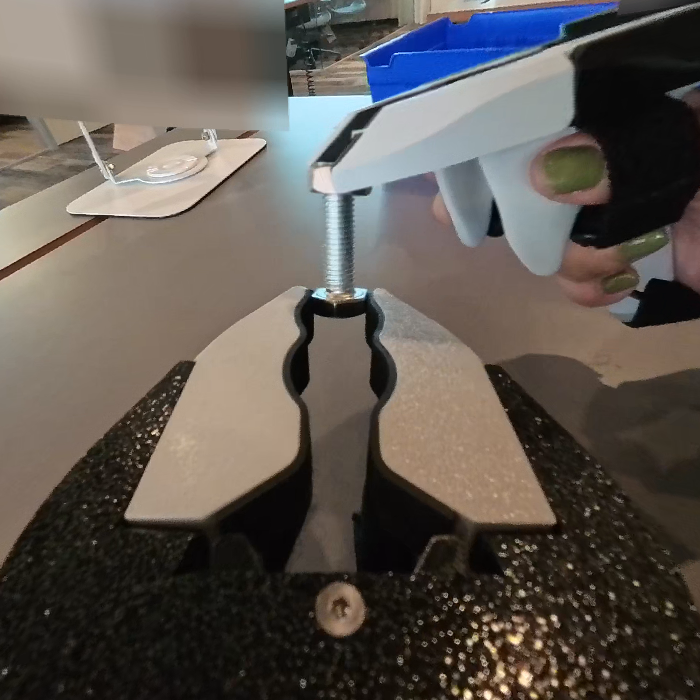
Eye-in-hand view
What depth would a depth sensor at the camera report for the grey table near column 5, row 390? around 25.2 cm
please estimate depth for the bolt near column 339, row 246 around 11.7 cm
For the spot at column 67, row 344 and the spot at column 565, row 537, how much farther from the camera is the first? around 21.3 cm
